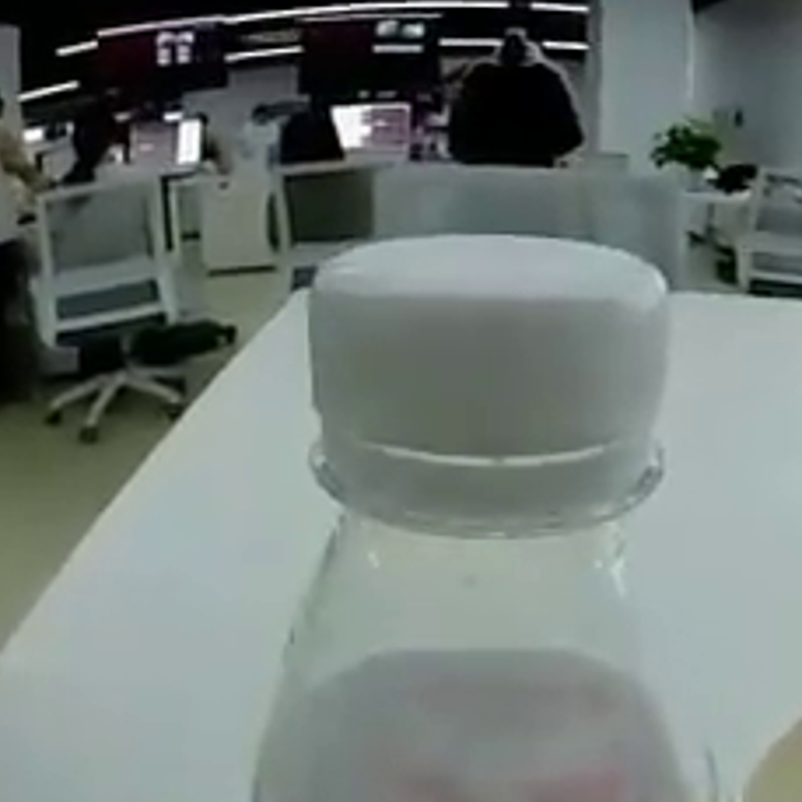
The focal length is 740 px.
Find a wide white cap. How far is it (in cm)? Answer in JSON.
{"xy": [488, 369], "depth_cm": 5.9}
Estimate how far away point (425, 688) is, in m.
0.070
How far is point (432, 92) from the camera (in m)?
2.894
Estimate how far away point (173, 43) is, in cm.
266.8
